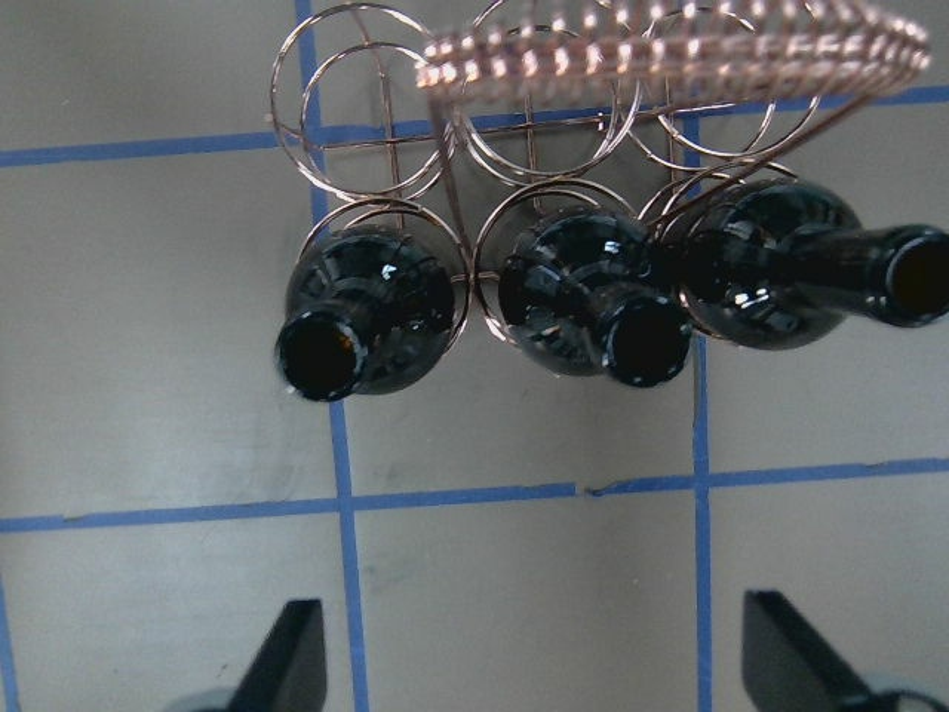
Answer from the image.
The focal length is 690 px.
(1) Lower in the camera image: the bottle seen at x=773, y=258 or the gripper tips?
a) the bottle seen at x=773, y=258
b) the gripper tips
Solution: b) the gripper tips
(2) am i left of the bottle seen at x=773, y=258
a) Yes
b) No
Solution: a) Yes
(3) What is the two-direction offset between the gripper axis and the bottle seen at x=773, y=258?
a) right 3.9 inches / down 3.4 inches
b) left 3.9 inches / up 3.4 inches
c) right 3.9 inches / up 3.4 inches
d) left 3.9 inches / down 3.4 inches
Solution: c) right 3.9 inches / up 3.4 inches
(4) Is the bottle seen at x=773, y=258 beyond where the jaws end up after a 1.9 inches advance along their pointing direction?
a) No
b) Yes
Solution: b) Yes
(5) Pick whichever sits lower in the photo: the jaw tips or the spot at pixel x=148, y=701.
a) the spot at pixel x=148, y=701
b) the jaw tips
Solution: a) the spot at pixel x=148, y=701
